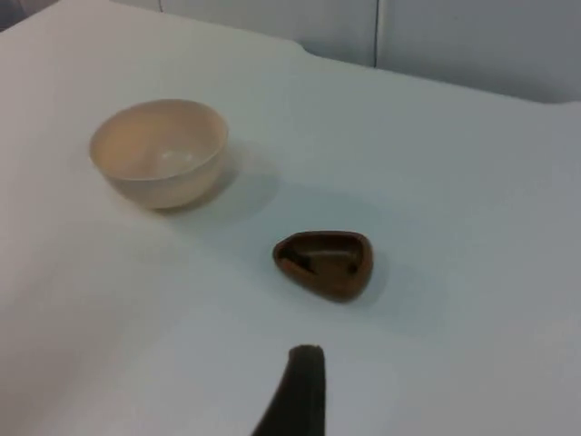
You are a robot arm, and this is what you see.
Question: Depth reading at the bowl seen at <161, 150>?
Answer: 26 inches

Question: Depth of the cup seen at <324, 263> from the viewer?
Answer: 21 inches

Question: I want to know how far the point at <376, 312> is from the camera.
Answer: 19 inches

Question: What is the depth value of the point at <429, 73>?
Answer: 31 inches

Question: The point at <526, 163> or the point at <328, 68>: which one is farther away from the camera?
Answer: the point at <328, 68>

